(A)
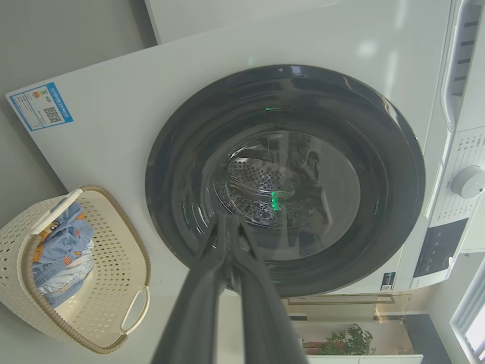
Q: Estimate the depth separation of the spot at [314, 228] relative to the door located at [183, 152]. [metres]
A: Approx. 0.116 meters.
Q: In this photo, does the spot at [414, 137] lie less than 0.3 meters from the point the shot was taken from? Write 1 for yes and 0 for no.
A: 0
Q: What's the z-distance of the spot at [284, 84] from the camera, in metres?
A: Approx. 0.352 meters.
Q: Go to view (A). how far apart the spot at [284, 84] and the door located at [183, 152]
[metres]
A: Approx. 0.187 meters.
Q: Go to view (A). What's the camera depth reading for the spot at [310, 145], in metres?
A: Approx. 0.447 meters.
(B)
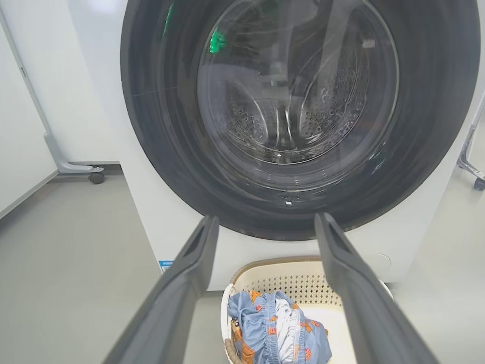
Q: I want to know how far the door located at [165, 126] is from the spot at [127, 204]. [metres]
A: Approx. 0.697 meters.
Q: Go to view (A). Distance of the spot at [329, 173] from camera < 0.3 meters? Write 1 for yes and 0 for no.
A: 0
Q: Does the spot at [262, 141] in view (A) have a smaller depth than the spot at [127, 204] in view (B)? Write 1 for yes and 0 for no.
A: 1
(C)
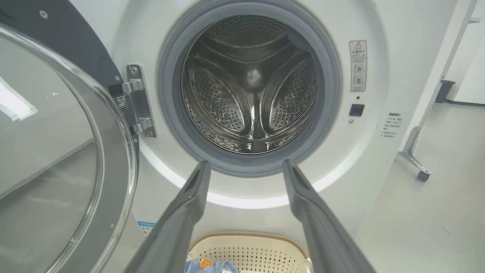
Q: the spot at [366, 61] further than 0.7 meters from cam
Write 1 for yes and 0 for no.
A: 0
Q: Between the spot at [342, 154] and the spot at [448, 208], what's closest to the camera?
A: The spot at [342, 154].
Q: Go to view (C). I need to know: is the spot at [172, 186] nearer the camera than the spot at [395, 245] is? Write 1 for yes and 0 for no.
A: 1
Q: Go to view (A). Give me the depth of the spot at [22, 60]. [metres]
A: Approx. 0.464 meters.
